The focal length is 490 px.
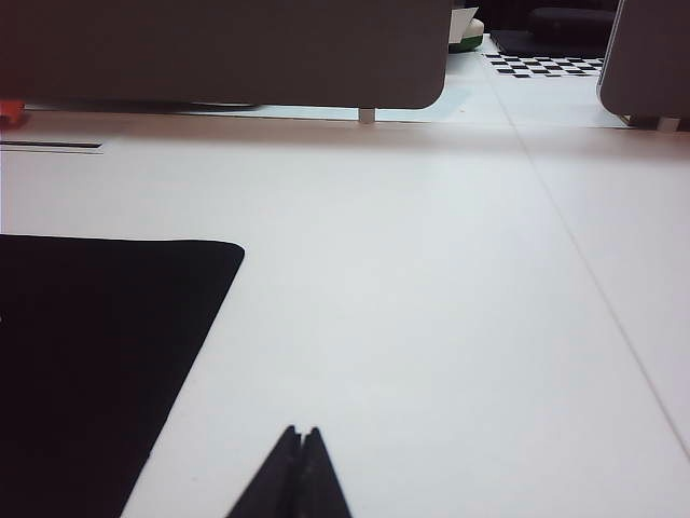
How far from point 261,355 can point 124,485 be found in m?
0.102

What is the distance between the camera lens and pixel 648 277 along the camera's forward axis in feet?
1.246

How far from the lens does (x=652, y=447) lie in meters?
0.255

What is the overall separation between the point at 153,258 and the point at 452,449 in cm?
27.2

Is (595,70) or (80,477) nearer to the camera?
(80,477)

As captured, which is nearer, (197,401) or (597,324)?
(197,401)

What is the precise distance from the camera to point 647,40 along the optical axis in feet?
1.941

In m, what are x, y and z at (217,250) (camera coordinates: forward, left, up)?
(0.405, 0.111, 0.005)

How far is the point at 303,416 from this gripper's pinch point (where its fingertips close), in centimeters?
18.3

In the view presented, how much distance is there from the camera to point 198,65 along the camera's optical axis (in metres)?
0.649

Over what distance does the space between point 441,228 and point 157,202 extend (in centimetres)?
27.5

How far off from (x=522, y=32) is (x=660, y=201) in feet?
2.953

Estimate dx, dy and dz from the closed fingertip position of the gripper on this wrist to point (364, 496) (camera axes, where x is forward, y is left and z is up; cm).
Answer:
(13.7, -1.5, -7.6)

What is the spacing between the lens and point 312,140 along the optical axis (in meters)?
0.626

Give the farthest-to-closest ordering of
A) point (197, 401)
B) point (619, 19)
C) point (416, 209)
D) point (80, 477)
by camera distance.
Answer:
point (619, 19), point (416, 209), point (197, 401), point (80, 477)

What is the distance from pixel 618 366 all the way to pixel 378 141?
40.6 cm

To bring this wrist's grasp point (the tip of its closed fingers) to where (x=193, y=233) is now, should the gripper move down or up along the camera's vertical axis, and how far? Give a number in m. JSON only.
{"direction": "up", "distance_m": 0.058}

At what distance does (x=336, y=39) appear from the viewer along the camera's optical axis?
0.614 meters

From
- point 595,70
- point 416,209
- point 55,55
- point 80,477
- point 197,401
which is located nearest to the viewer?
point 80,477

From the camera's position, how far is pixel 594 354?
311 mm

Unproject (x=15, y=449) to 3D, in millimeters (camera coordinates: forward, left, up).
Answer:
(249, 171, -98)

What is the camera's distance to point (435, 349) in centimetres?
31.4

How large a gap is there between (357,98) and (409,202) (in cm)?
23.9

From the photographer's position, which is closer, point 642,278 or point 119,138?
point 642,278

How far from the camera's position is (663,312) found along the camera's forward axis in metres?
0.346

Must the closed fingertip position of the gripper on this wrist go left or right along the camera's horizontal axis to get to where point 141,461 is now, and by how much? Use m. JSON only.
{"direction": "left", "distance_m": 0.095}

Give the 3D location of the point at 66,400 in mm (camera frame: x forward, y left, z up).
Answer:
(275, 159, -80)
